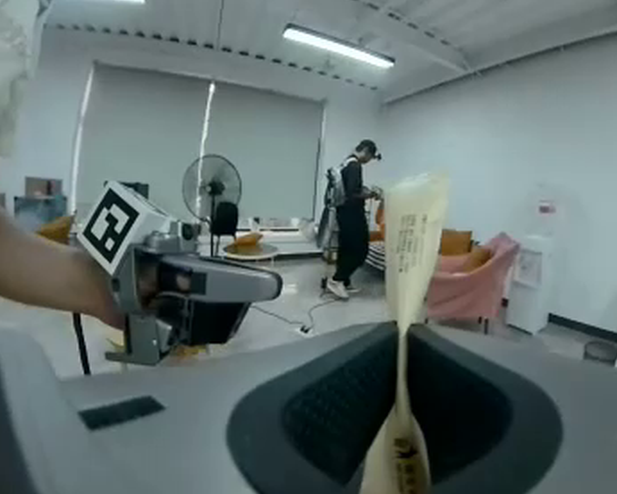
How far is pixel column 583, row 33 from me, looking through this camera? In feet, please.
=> Roughly 3.3 ft
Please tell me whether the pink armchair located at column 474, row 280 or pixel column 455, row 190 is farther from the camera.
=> Pixel column 455, row 190
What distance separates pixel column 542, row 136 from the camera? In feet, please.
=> Roughly 5.9 ft
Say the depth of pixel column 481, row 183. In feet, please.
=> Roughly 8.5 ft
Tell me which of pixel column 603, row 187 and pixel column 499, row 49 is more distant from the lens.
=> Pixel column 499, row 49
